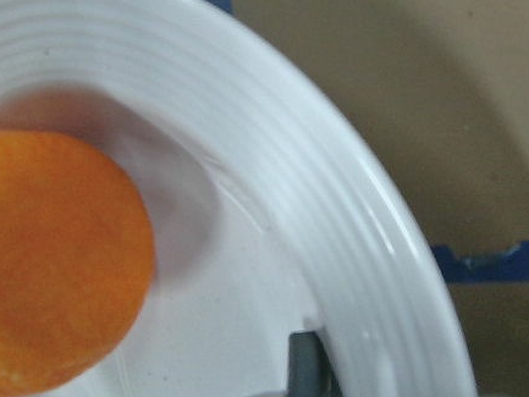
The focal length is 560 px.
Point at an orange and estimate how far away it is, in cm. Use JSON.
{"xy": [18, 260], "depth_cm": 13.1}
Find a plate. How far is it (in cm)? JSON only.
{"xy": [312, 175], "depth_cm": 11.6}
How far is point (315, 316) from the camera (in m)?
0.141
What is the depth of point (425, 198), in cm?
13.7
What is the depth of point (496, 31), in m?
0.124
